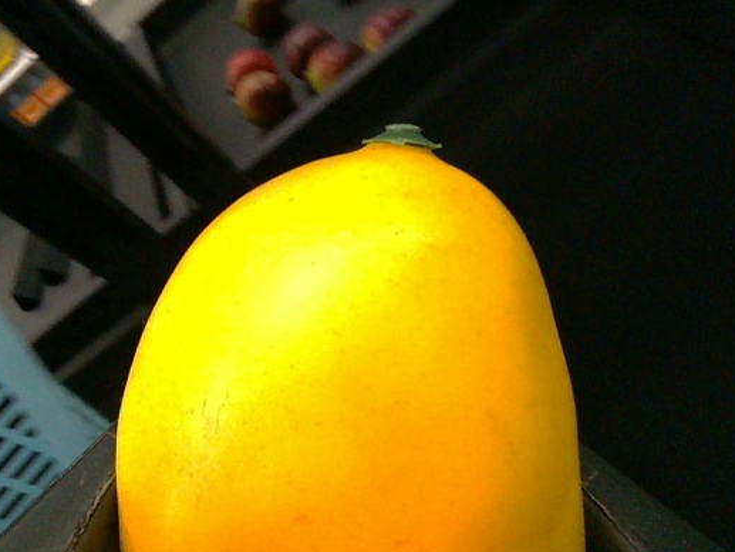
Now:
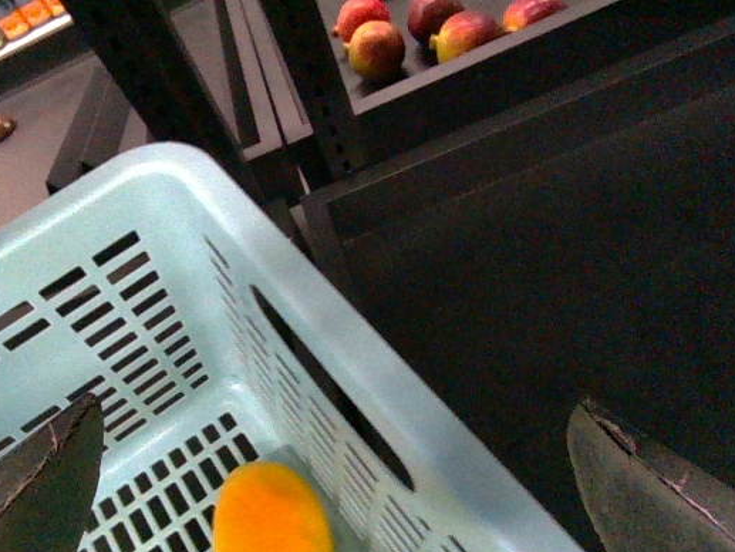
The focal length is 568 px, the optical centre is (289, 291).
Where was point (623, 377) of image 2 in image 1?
hidden
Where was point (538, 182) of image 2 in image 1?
hidden
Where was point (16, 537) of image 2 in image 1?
on the gripper
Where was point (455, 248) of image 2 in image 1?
hidden
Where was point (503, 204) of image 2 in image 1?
hidden
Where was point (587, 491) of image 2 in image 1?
on the gripper
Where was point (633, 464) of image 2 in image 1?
on the gripper
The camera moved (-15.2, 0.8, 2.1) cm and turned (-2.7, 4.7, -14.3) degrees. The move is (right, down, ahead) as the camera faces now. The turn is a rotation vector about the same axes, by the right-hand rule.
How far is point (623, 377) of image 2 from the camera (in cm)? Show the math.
In image 1: hidden, so can't triangulate
Estimated depth ≈ 46.7 cm
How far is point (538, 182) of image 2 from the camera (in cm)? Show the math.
In image 1: hidden, so can't triangulate
Estimated depth ≈ 61.2 cm
